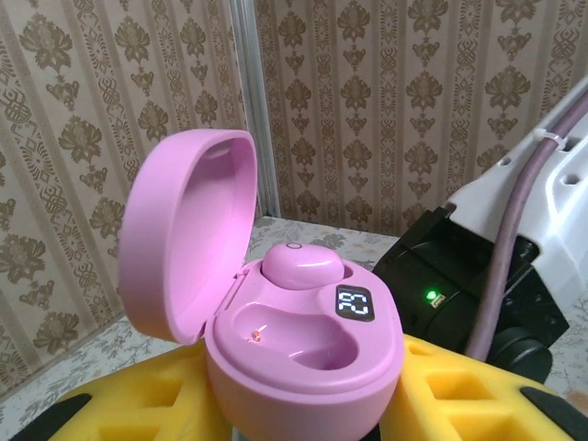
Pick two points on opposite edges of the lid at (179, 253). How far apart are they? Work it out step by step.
True size ≈ 3.9 cm
Edges: (160, 338), (209, 130)
Size in pixels = √((209 − 160)² + (338 − 130)²) = 214 px
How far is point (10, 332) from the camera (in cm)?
50.8
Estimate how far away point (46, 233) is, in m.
0.532
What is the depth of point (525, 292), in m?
0.148
